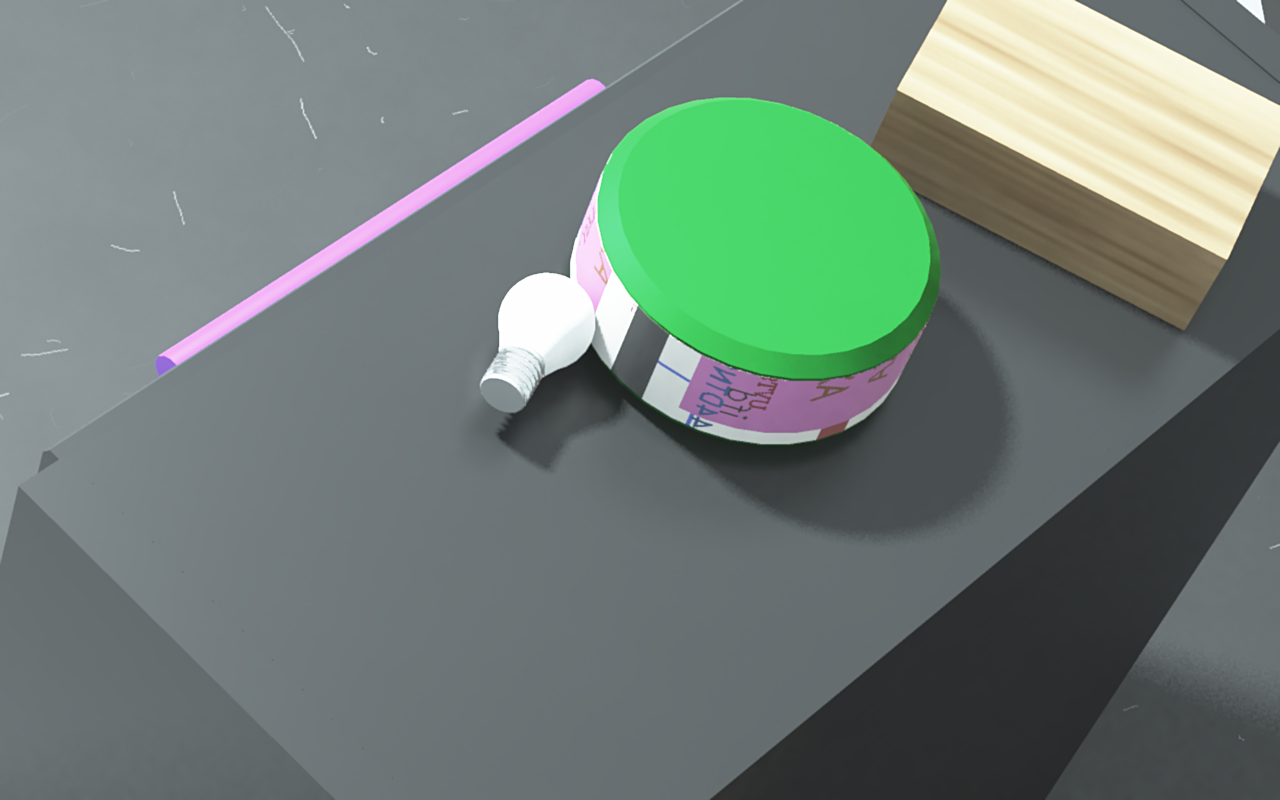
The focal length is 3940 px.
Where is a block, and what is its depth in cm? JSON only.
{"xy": [1083, 145], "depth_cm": 98.3}
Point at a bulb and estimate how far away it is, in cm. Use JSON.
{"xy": [537, 337], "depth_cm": 91.5}
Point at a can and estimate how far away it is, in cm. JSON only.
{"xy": [755, 271], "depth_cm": 92.2}
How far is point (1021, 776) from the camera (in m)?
1.213
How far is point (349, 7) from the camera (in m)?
1.443
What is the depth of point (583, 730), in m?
0.876
